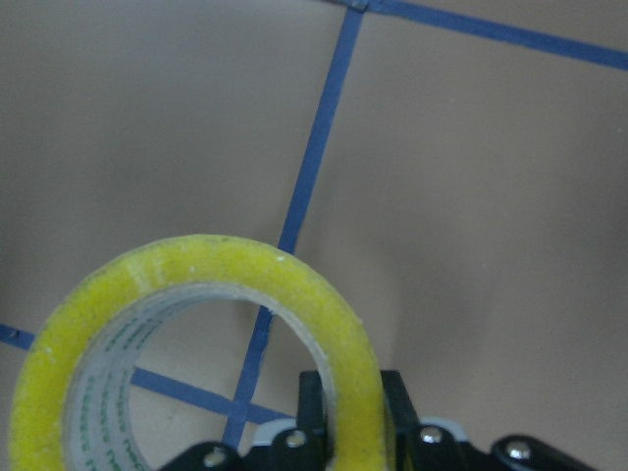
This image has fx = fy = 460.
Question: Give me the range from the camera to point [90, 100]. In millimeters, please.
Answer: I'd estimate 264 mm.

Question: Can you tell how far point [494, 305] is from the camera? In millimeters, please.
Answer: 237 mm or so.

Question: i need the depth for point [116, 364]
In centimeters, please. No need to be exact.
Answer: I'd estimate 15 cm.

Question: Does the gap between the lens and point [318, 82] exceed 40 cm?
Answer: No.

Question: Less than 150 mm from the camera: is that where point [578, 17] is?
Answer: No.

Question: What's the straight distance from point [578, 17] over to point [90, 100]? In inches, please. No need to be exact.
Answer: I get 11 in.

